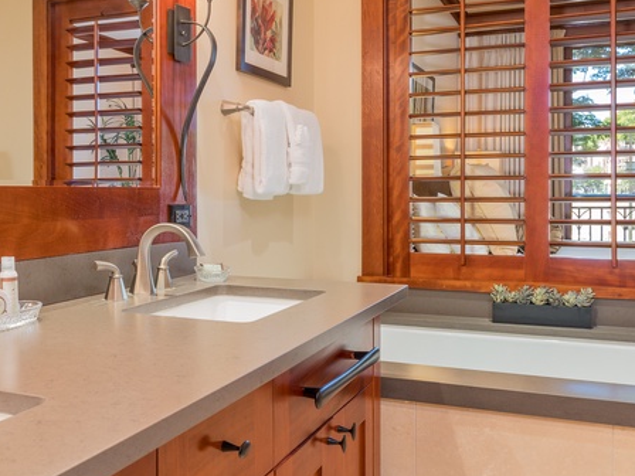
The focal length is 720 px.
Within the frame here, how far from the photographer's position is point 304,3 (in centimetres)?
315

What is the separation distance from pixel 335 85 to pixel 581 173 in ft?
3.61

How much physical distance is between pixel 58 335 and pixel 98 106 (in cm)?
72

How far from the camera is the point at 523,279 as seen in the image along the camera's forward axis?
3.12 metres

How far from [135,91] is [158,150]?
19cm

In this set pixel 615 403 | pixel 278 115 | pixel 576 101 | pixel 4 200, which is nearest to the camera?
pixel 4 200

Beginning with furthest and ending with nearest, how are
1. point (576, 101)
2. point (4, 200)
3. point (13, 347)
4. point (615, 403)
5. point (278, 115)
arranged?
1. point (576, 101)
2. point (278, 115)
3. point (615, 403)
4. point (4, 200)
5. point (13, 347)

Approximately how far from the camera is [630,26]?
115 inches

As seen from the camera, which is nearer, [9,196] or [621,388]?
[9,196]

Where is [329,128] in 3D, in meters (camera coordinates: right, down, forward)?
(0.05, -0.51, 3.30)

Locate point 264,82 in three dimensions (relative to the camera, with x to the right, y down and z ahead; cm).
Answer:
(-21, -60, 273)

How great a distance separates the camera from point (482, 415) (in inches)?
79.9

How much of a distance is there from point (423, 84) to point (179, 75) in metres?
1.45

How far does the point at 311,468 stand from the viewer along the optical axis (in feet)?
4.75

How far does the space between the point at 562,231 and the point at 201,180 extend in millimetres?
1585

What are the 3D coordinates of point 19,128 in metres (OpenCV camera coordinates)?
(-0.66, -0.24, 1.51)

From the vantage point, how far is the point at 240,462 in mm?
1115

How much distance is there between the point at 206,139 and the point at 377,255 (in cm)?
122

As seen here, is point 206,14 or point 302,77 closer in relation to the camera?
point 206,14

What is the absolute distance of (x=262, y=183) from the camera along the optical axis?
7.99 ft

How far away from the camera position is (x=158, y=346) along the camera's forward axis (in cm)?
117

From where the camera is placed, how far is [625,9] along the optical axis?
2.88m

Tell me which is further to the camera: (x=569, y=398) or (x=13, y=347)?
(x=569, y=398)
